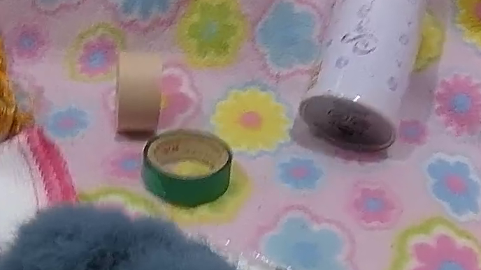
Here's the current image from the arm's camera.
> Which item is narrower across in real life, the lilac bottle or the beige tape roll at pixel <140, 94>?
The beige tape roll
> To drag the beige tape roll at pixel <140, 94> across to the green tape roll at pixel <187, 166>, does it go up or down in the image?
Down
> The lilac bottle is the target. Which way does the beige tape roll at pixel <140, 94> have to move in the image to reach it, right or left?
Right
